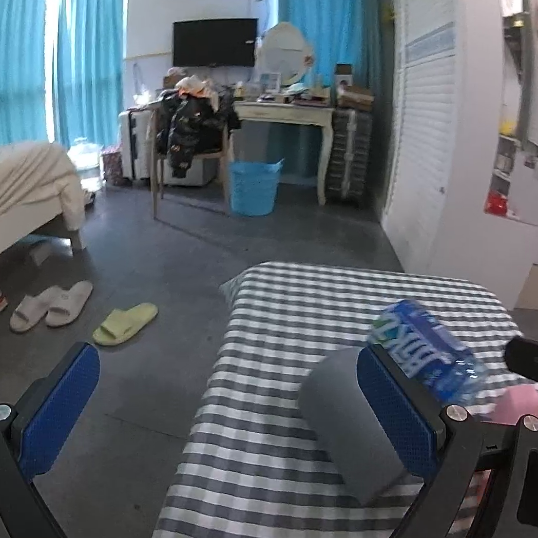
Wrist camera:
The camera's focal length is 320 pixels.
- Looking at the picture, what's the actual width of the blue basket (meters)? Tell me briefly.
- About 0.29 m across.
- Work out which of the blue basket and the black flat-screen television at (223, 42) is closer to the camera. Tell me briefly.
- The blue basket, by the look of it.
